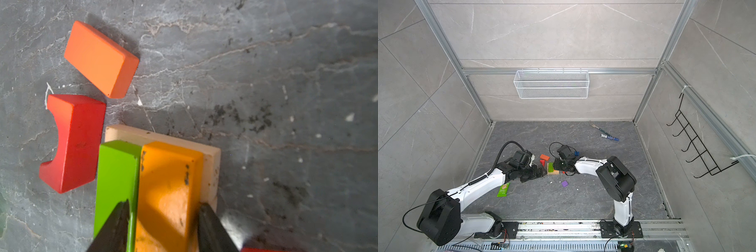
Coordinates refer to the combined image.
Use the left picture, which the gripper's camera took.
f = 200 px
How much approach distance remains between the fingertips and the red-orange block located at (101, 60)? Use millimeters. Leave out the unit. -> 69
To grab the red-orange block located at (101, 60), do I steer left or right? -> left
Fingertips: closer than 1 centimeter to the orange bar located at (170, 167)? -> no
